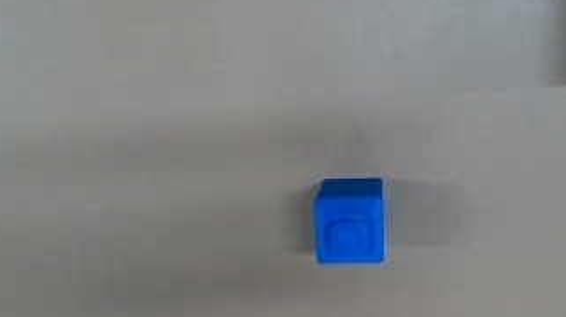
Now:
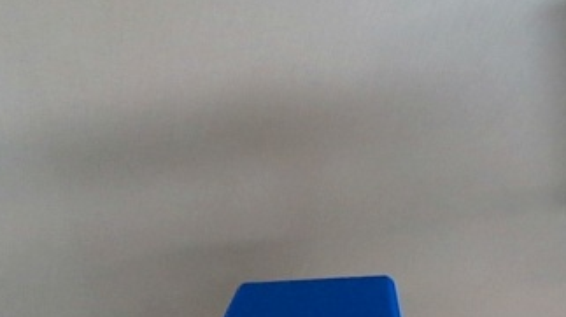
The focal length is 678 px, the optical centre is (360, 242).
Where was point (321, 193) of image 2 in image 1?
[399, 58]
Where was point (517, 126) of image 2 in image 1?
[531, 25]
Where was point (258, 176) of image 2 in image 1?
[360, 42]
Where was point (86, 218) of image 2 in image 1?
[243, 59]
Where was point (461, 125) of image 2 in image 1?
[495, 21]
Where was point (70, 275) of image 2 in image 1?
[226, 98]
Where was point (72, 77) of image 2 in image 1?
out of view
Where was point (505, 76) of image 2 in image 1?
out of view
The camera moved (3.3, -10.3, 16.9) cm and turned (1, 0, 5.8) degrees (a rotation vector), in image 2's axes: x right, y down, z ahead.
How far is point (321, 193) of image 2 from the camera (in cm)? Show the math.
Same point in image 1: (399, 58)
Lens distortion: small
With the camera's turn undone = (399, 58) rotated by (-1, 0, -5.8) degrees = (381, 68)
Shift in y = 68 − 193 = -125 px
Pixels from centre = 68 − 242 = -174 px
Depth = (focal length × move down − pixels from centre × move ahead) / shift = (678 × (-10.3) − (-174) × 16.9) / (-125) = (-6983.4 − (-2940.6)) / (-125) = -4042.8 / (-125) = 32.3 cm
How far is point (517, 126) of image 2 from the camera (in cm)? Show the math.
Same point in image 1: (531, 25)
Lens distortion: small
With the camera's turn undone = (531, 25) rotated by (-1, 0, -5.8) degrees = (508, 22)
Shift in y = 22 − 126 = -104 px
Pixels from centre = 22 − 242 = -220 px
Depth = (focal length × move down − pixels from centre × move ahead) / shift = (678 × (-10.3) − (-220) × 16.9) / (-104) = (-6983.4 − (-3718)) / (-104) = -3265.4 / (-104) = 31.4 cm
